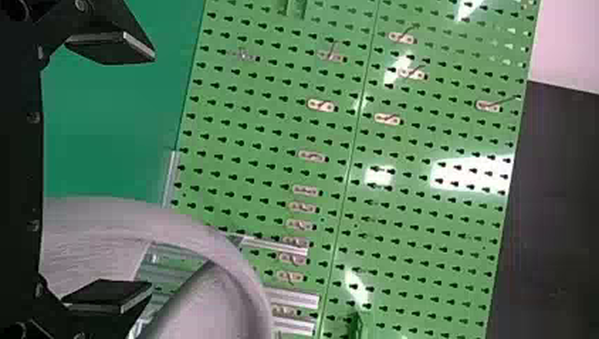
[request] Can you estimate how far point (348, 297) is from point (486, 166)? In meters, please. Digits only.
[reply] 0.566
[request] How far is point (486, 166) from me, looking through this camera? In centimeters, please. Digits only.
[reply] 91.6
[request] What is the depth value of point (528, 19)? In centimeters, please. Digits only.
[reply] 94.4
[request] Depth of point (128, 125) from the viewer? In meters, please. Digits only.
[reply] 0.595
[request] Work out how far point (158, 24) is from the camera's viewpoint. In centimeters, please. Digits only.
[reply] 64.2
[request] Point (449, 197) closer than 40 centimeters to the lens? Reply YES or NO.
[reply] NO
